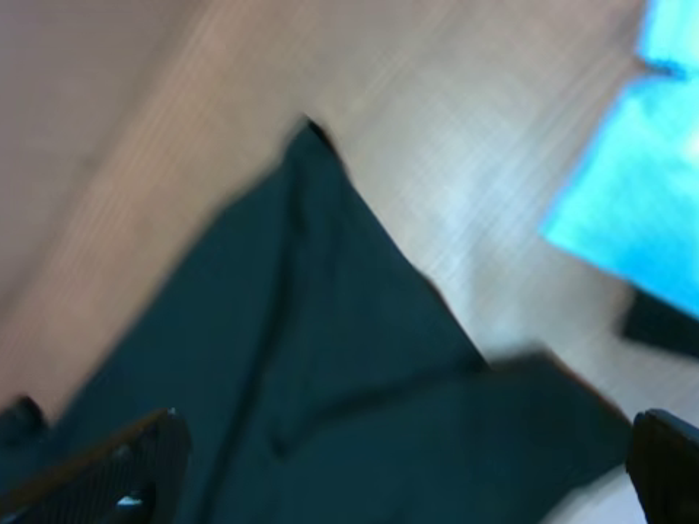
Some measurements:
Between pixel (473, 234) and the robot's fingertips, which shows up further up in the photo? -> pixel (473, 234)
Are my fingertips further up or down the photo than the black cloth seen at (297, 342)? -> down
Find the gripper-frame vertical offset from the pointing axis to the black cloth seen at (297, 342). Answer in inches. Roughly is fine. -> 5 down
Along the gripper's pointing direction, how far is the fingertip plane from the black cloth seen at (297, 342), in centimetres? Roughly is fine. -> 23
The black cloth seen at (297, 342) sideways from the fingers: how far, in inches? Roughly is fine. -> 3 left
